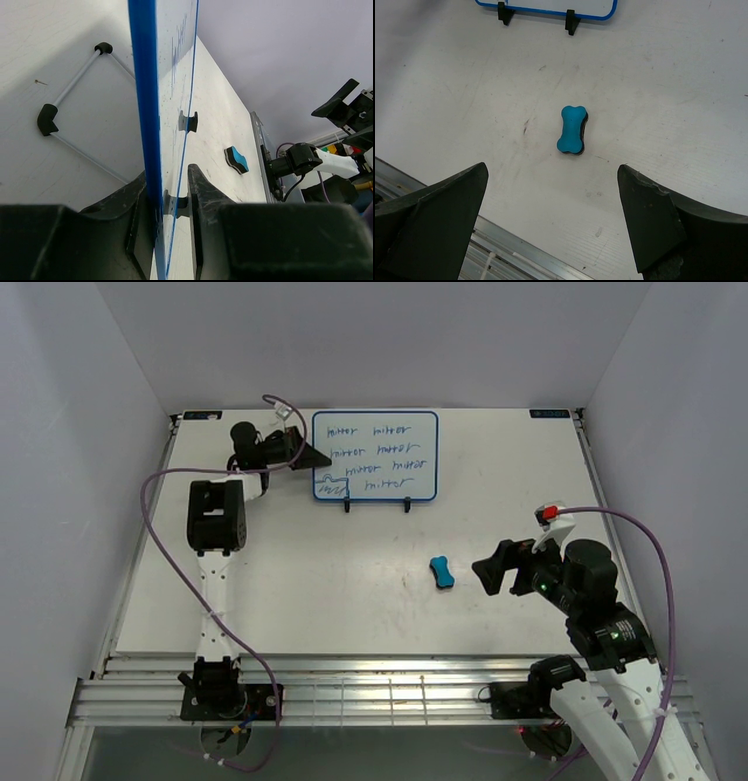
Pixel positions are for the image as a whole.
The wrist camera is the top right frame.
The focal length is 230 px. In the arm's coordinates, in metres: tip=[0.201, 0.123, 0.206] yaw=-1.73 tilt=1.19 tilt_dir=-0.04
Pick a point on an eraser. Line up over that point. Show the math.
Eraser: pixel (572, 129)
Spot straight below the gripper: (598, 191)
Gap right in the image ≈ -0.032 m
Gap up in the image ≈ 0.090 m
Image right, in the arm's axes = (cos(yaw), sin(yaw)) = (cos(-1.73), sin(-1.73)) = (-0.159, -0.987)
Image up, in the arm's axes = (-sin(yaw), cos(yaw)) = (0.987, -0.159)
Move = gap right × image right + gap up × image up = -0.032 × (-0.159, -0.987) + 0.090 × (0.987, -0.159) = (0.094, 0.017) m
Goal = tip + move = (0.201, 0.123) + (0.094, 0.017) = (0.295, 0.140) m
Length of the move = √(0.094² + 0.017²) = 0.096 m
Already lined up (within 0.02 m)? 0.096 ≥ 0.02, so no
